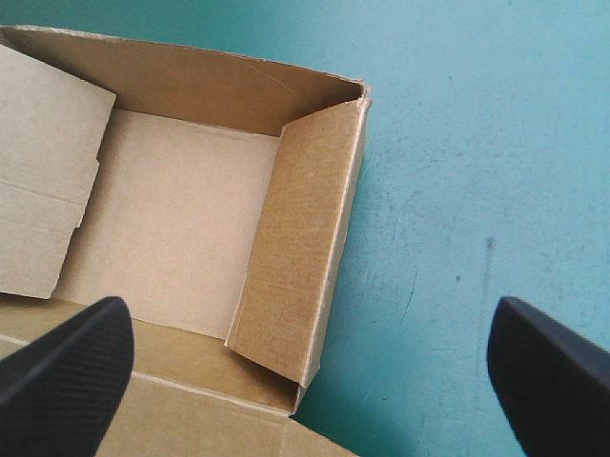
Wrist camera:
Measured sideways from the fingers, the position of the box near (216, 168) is 3.1 in left.
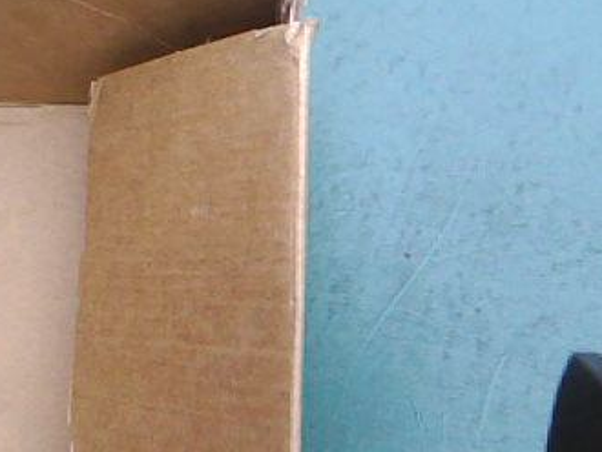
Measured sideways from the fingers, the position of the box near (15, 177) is 3.0 in left.
